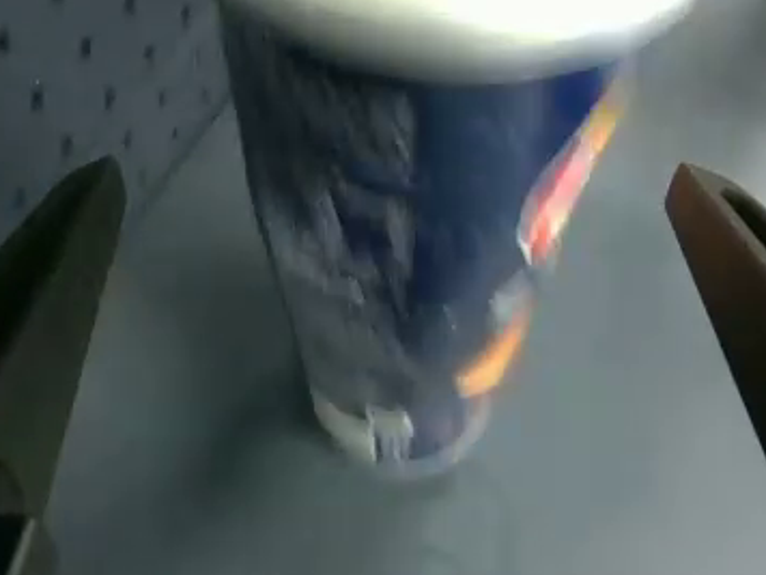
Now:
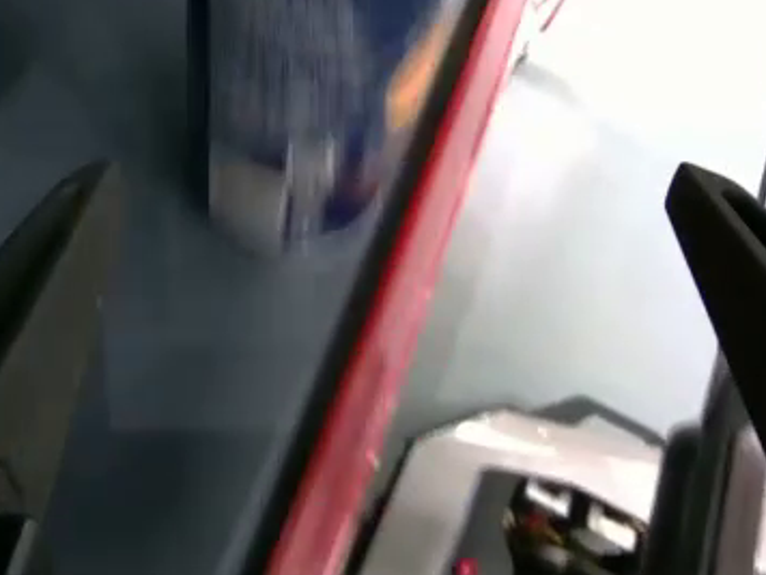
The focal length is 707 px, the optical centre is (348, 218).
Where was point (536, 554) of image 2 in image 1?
out of view
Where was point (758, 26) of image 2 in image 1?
out of view
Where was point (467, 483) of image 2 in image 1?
out of view
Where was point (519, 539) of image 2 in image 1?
out of view
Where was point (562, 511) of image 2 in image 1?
out of view
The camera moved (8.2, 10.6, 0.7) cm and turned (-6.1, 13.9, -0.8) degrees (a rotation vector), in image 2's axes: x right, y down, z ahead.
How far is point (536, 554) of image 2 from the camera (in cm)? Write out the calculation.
Same point in image 1: out of view, so can't triangulate
Depth ≈ 93.8 cm
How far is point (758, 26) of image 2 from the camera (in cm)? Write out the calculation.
Same point in image 1: out of view, so can't triangulate
Depth ≈ 160.9 cm
